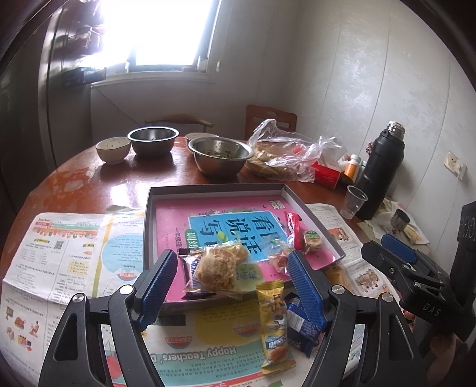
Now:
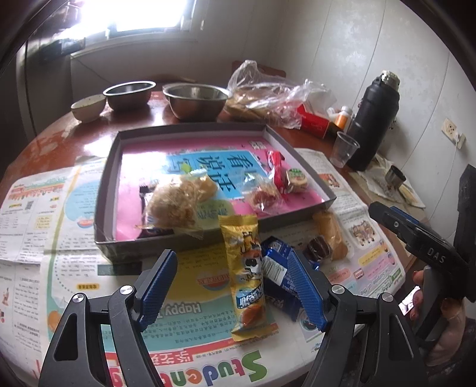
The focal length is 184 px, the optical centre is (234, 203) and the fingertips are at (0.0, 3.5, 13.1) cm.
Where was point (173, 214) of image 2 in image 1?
[218, 282]
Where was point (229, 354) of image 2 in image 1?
[258, 384]
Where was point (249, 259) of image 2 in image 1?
[278, 315]
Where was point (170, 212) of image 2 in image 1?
[215, 280]
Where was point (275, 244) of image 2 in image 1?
[295, 300]
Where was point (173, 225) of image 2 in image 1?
[217, 289]
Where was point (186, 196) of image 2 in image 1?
[228, 267]
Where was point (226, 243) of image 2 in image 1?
[260, 303]
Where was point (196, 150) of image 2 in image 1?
[224, 211]
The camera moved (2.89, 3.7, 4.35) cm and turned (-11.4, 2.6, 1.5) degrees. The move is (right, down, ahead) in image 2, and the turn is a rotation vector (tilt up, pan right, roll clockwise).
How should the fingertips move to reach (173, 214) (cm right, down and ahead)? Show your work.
Match in image 1: (218, 282)
Lens distortion: small
Corrected for the turn = (218, 282) rotated by (11.4, -2.6, -1.5) degrees = (212, 242)
Shift in x = 212 − 173 = 39 px
Pixels from centre = 212 − 234 = -22 px
Depth = (focal length × move right − pixels from centre × move ahead) ÷ shift = (184 × 2.89 − (-22) × 4.35) ÷ 39 = (531.76 − (-95.7)) ÷ 39 = 627.46 ÷ 39 = 16.1 cm
Right of the camera ≈ -5.5 cm
Down from the camera ≈ 1.0 cm
Offset = (right, down, depth) − fingertips = (-5.5, 1.0, 16.1) − (0.0, 3.5, 13.1) = (-5.5, -2.5, 3.0) cm
Between the fingers? no
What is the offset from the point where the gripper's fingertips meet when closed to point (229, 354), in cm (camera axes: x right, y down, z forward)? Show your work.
Match in image 1: (258, 384)
Lens distortion: too large to triangulate
Depth ≈ 12.1 cm
Right of the camera ≈ -0.4 cm
Down from the camera ≈ 13.2 cm
Offset = (right, down, depth) − fingertips = (-0.4, 13.2, 12.1) − (0.0, 3.5, 13.1) = (-0.4, 9.7, -1.0) cm
Between the fingers? no
